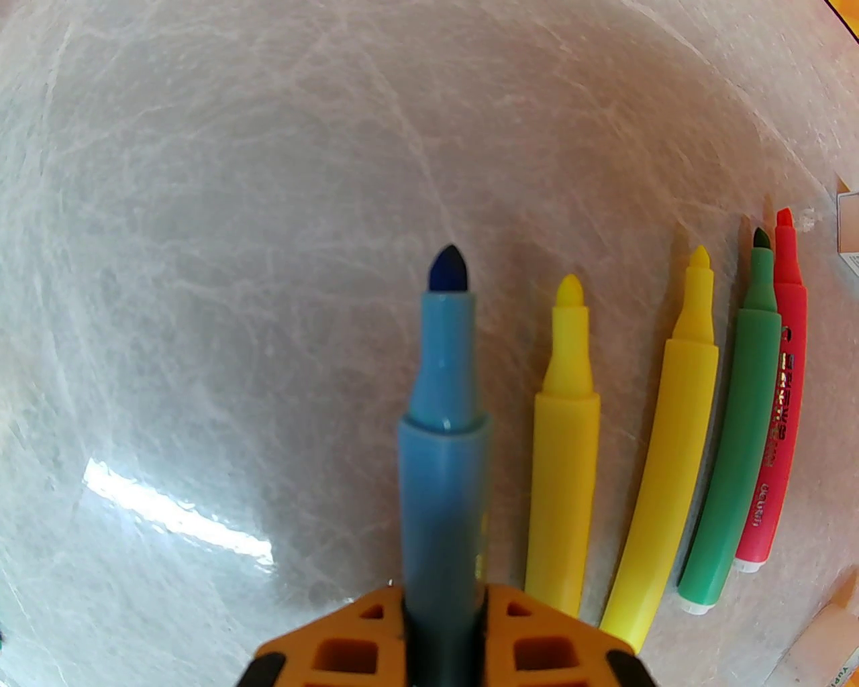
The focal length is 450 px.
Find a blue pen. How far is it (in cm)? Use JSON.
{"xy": [445, 425], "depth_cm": 6.6}
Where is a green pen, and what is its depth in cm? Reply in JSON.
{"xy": [743, 428], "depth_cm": 10.5}
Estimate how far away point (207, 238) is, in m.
0.086
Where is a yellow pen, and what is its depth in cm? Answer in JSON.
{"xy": [568, 404], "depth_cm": 9.1}
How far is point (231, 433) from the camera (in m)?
0.092
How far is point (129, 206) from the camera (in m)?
0.081
